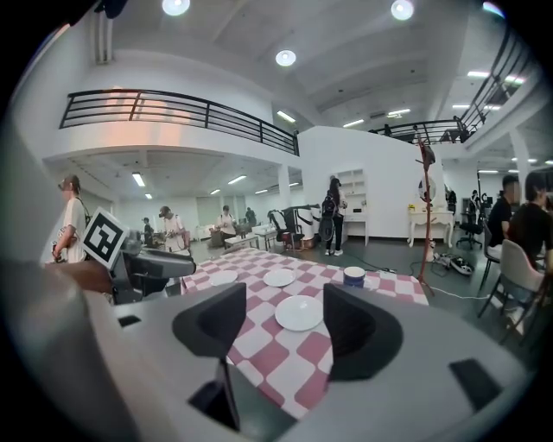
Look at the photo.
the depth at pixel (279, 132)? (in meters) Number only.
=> 4.12
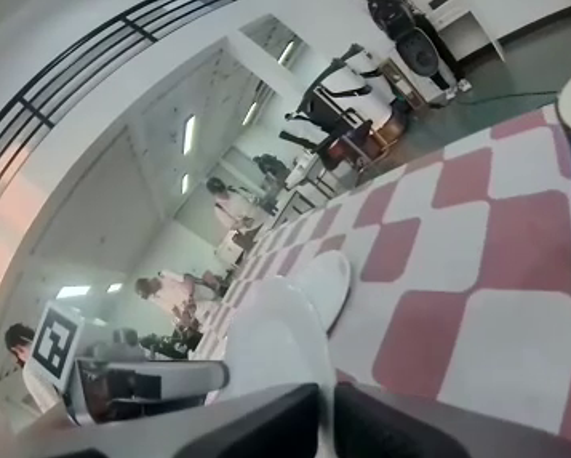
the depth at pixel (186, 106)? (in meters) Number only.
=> 3.95
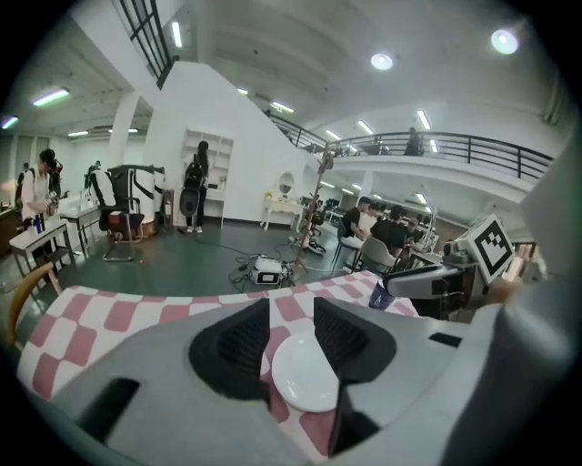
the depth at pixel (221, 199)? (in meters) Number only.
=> 2.60
